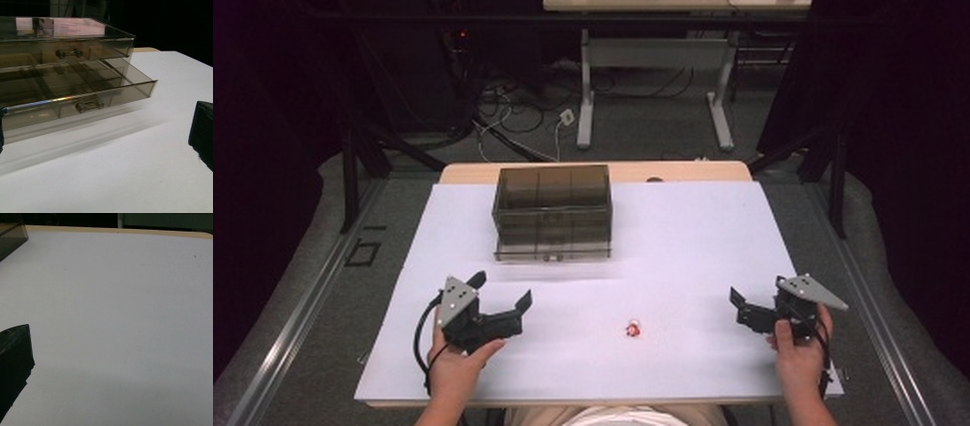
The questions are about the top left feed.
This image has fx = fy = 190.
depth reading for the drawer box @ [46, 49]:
9.0 inches.
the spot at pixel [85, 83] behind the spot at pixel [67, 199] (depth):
5.0 inches.
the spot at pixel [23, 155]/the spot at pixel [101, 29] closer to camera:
The spot at pixel [23, 155].
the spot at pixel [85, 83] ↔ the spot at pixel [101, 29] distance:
4.3 inches.
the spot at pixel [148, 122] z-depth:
12.1 inches.
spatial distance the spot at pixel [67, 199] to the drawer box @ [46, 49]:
6.7 inches.
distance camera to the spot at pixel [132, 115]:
12.2 inches.
